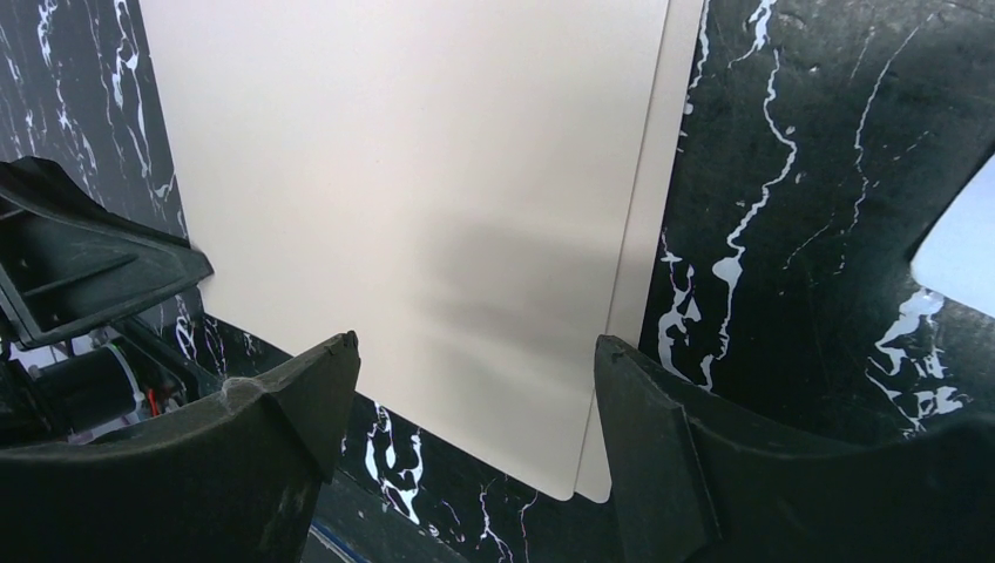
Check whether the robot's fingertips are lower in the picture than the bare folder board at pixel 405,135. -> Yes.
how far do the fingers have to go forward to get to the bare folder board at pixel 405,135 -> Approximately 75 millimetres.
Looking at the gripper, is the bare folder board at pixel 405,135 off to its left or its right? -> For the bare folder board at pixel 405,135, it's left.
